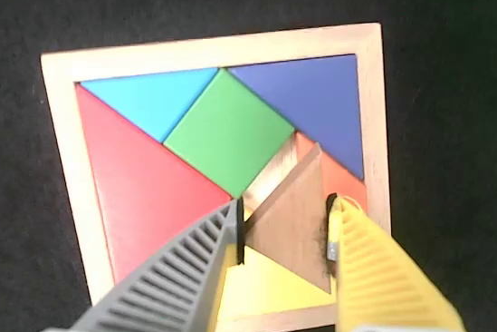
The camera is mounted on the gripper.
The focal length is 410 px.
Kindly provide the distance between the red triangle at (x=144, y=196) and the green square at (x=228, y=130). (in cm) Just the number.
4.1
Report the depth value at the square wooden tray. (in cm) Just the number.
15.2
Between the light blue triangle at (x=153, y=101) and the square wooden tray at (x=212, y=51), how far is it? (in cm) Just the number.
2.8
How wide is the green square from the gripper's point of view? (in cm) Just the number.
3.6
